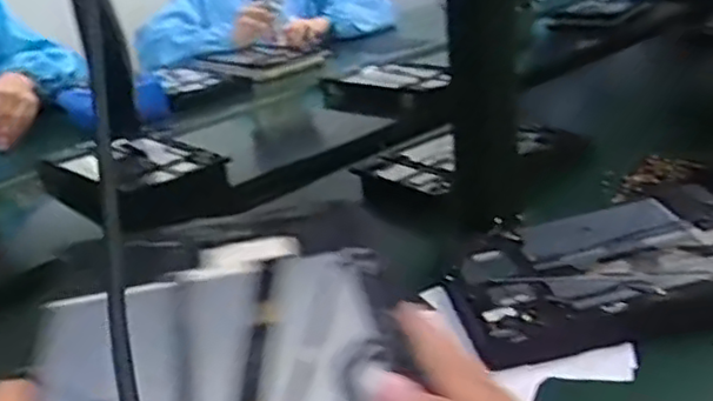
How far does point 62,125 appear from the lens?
1.22 m

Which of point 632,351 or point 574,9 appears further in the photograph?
point 574,9

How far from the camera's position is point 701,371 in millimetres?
511

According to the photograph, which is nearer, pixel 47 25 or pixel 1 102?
pixel 1 102

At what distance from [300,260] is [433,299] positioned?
290mm

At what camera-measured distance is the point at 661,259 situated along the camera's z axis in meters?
0.59

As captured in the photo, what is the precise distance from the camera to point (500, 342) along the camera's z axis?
1.736 feet

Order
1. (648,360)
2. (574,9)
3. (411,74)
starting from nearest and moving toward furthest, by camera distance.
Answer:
1. (648,360)
2. (411,74)
3. (574,9)

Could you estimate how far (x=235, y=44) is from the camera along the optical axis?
5.399 feet

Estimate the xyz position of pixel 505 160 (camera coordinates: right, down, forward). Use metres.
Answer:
(0.166, -0.045, 0.866)

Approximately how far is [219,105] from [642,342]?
41.99 inches

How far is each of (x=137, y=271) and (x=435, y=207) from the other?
0.48 m

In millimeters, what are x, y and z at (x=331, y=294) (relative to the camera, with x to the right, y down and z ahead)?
(-11, 41, 339)

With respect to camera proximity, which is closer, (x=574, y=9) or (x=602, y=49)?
(x=602, y=49)

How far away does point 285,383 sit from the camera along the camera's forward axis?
297mm

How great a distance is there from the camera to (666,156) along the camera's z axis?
0.83 metres

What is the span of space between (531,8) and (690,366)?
154.1 centimetres

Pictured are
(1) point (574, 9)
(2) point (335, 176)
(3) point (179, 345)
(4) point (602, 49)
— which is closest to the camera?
(3) point (179, 345)

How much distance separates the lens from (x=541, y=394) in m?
0.51

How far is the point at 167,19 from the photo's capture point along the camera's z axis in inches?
68.17

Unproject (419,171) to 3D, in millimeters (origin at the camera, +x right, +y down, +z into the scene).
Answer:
(71, -33, 884)

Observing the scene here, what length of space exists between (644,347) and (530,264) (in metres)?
0.11
